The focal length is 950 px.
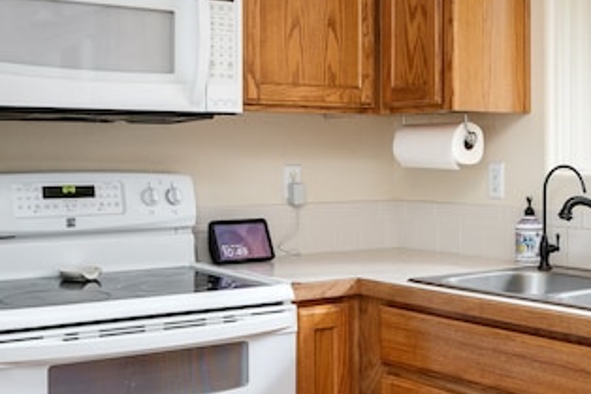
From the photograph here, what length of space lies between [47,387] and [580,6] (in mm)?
1818

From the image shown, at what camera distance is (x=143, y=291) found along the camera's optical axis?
237 cm

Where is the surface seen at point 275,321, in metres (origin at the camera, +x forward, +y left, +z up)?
(2.35, 0.05, -0.31)

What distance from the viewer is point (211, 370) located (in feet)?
7.50

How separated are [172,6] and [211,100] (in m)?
0.27

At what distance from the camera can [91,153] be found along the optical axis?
279 centimetres

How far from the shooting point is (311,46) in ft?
9.39

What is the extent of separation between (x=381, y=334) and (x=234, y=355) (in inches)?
16.2

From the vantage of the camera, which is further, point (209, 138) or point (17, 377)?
point (209, 138)

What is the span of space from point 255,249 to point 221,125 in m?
0.41

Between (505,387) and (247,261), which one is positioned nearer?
(505,387)

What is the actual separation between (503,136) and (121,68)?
123cm

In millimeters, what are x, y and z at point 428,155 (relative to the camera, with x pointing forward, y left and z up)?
(2913, -413, 129)

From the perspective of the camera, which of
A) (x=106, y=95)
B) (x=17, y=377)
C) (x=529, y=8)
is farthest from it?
(x=529, y=8)

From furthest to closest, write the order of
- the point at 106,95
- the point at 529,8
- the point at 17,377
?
the point at 529,8
the point at 106,95
the point at 17,377

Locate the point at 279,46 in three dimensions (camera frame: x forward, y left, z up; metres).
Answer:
(2.81, 0.05, 0.45)

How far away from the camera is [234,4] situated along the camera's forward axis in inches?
102

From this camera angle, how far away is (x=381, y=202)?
3355mm

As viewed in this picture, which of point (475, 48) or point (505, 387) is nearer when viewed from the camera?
point (505, 387)

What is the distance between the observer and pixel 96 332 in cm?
211

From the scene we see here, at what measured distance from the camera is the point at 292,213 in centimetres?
314

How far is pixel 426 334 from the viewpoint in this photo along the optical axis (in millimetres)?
2342

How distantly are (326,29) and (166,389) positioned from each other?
4.04ft
